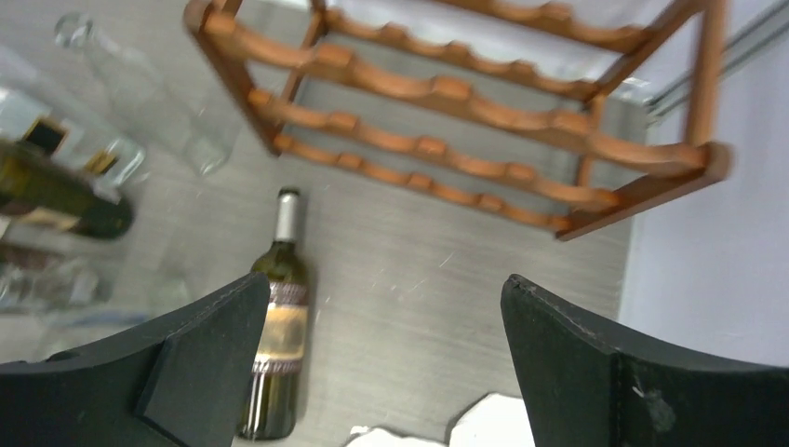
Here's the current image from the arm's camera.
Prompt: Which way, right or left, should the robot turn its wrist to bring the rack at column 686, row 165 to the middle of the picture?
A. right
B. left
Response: A

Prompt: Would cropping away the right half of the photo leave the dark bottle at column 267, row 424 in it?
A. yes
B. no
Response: A

